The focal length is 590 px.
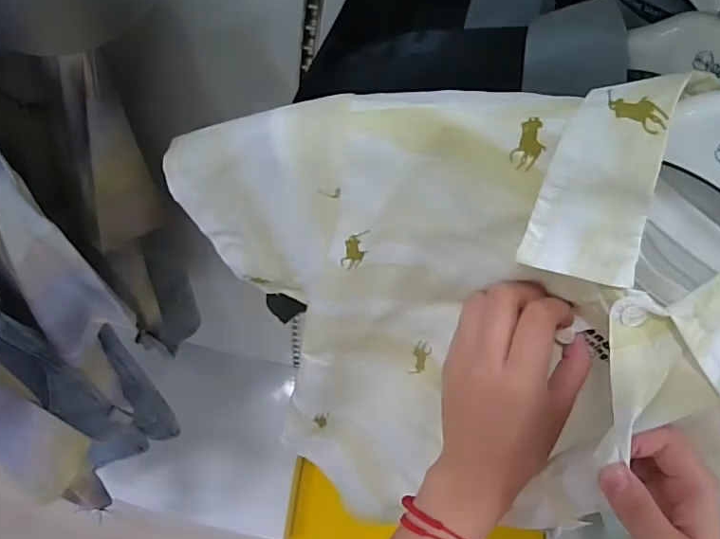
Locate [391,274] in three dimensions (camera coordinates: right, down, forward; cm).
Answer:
(1.7, 0.3, 32.0)

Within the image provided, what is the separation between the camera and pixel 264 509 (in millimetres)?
1018

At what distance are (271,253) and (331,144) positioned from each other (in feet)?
0.304

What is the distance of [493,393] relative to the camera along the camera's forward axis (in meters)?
0.280

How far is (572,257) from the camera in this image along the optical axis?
0.238m

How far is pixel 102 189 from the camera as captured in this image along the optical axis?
0.495 metres

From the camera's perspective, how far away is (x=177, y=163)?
0.993 feet

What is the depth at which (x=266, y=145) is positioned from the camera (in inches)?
10.73

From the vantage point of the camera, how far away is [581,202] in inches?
9.01

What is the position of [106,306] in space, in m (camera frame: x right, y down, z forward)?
(-0.220, 0.028, 0.467)

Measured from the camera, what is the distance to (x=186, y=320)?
85.6cm

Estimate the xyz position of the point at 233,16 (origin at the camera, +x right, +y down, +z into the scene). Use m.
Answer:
(-0.137, -0.247, 0.534)

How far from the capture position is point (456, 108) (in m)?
0.233
